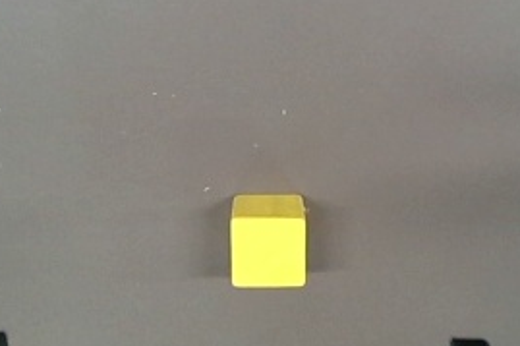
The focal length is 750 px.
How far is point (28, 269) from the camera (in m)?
0.55
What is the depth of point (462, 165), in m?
0.54
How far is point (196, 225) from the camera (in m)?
0.54
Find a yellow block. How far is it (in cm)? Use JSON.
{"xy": [265, 240], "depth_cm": 49.5}
